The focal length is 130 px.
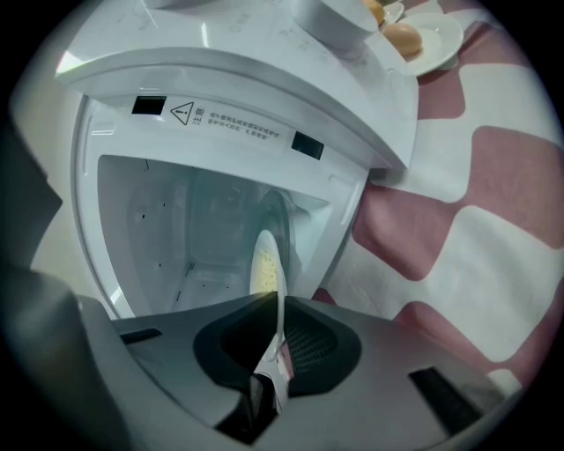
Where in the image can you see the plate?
[267, 260]

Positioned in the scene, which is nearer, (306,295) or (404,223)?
(404,223)

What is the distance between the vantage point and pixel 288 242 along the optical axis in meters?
0.15

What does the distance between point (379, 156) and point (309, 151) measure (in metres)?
0.05

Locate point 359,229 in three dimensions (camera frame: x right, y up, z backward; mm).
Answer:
(78, -5, -122)

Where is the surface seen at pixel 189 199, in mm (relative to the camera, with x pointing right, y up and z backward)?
(-215, 58, -270)

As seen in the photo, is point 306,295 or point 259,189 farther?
point 259,189

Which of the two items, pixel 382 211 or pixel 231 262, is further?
pixel 231 262

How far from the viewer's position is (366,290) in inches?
4.04

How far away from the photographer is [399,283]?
3.04 inches

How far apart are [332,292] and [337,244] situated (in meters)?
0.06

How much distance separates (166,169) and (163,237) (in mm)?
130

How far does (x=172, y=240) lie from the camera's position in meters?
0.24

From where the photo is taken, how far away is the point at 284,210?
0.17 metres

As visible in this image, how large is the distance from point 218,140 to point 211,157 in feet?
0.03

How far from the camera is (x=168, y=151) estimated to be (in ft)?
0.18

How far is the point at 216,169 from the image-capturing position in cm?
6.9

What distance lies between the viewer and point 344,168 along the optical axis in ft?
0.32
